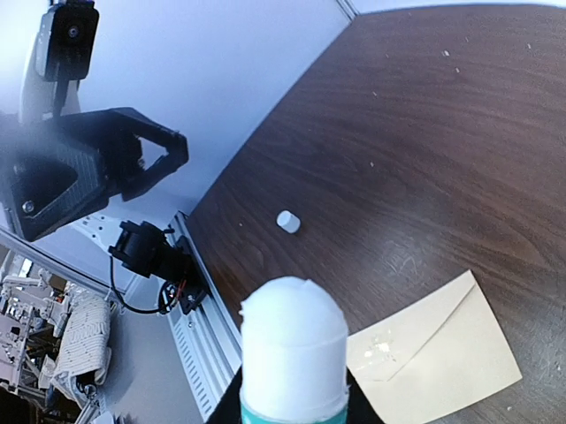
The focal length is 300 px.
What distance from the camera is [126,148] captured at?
17.6 cm

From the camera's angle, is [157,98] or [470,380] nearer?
[470,380]

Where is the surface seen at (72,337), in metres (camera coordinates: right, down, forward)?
(-0.552, 0.330, 0.588)

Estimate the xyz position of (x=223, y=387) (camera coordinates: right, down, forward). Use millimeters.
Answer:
(-85, 236, 346)

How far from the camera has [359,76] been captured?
513mm

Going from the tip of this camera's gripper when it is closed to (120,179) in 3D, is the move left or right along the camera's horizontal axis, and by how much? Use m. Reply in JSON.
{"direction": "left", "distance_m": 0.113}

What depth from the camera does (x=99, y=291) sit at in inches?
26.07

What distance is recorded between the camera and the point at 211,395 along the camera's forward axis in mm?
350

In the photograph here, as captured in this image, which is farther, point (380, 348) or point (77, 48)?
point (380, 348)

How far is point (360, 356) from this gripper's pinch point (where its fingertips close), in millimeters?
206

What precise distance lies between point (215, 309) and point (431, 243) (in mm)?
328

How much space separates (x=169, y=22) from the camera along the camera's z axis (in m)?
0.529

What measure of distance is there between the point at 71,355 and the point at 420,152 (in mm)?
853

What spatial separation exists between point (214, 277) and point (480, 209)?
406 mm

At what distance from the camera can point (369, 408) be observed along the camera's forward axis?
0.060 meters

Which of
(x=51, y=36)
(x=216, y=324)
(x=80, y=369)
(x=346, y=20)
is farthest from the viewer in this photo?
(x=346, y=20)

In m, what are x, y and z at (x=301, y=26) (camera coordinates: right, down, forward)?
(0.036, -0.475, 0.678)

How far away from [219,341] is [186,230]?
31.1cm

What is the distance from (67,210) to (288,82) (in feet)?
2.276

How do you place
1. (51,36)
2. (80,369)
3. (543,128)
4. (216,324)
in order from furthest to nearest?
(80,369), (216,324), (543,128), (51,36)

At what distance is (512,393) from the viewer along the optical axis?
0.518 feet

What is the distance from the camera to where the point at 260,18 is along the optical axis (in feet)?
2.041

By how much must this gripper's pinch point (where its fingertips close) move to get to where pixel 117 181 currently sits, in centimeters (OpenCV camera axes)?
(-11.7, -7.4, 8.9)

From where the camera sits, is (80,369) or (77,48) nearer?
(77,48)

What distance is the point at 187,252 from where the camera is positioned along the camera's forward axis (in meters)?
0.570

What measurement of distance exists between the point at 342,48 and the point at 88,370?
0.949 meters

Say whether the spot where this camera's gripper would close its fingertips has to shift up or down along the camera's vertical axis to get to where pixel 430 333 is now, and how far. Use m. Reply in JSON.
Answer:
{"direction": "down", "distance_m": 0.056}
